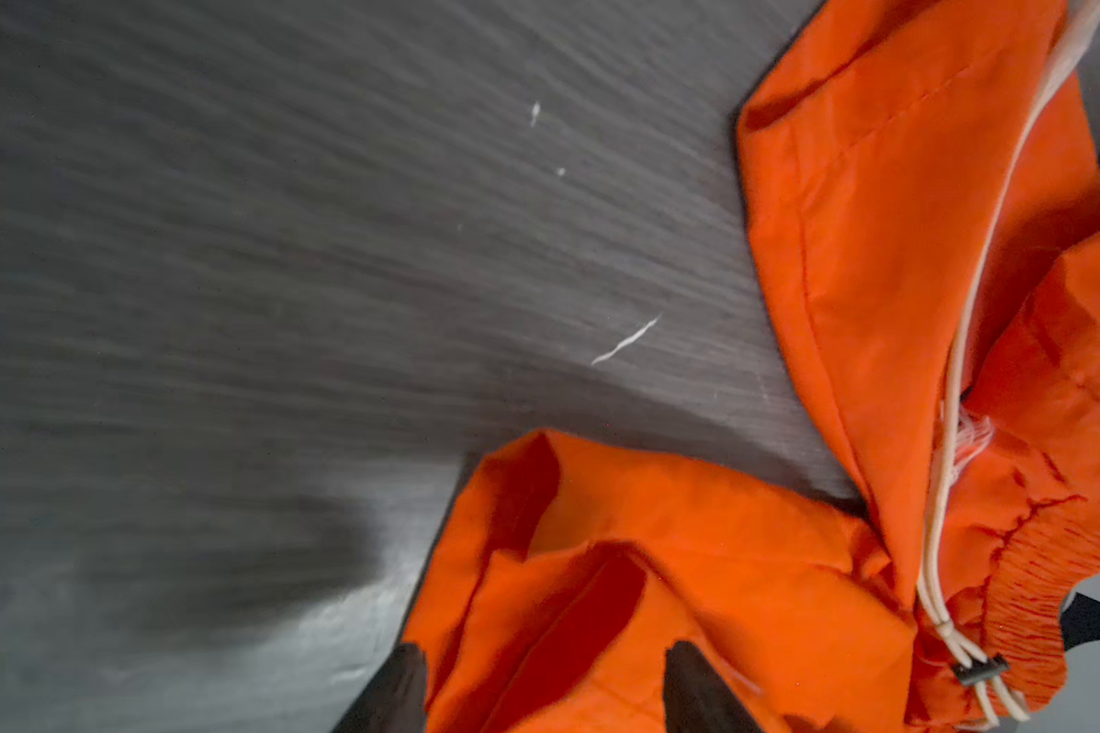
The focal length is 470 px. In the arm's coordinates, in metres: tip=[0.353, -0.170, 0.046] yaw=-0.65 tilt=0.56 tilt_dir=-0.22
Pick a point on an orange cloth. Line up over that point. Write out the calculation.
Orange cloth: at (540, 577)
Spot straight below the gripper: (483, 605)
Offset right in the image ≈ 0.015 m
Offset up in the image ≈ 0.004 m
Image right, in the arm's axes = (cos(yaw), sin(yaw)) = (cos(-0.65), sin(-0.65)) = (0.796, -0.605)
Image up, in the arm's axes = (-sin(yaw), cos(yaw)) = (0.605, 0.796)
Move = offset right × image right + offset up × image up = 0.015 × (0.796, -0.605) + 0.004 × (0.605, 0.796) = (0.014, -0.006) m
Target = tip + move = (0.353, -0.170) + (0.014, -0.006) = (0.367, -0.176) m
Length of the move = √(0.014² + (-0.006)²) = 0.015 m
Lined up to begin with (within 0.02 m)? 0.015 < 0.02, so yes
